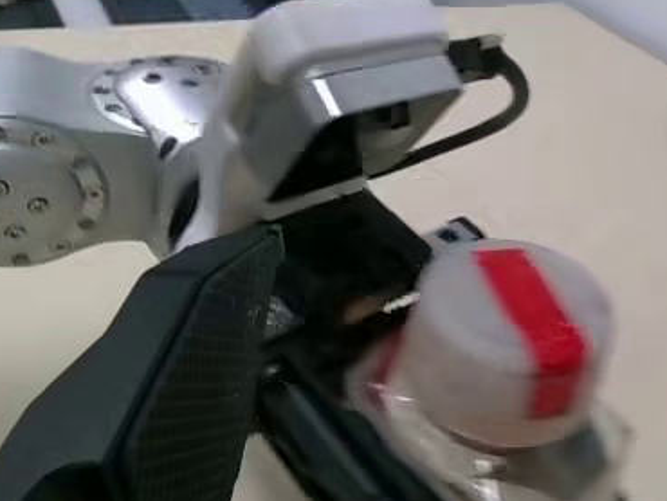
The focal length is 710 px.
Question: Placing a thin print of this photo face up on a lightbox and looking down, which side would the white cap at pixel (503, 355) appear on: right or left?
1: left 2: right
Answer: 2

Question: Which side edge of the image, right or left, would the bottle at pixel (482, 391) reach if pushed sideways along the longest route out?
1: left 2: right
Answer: 1

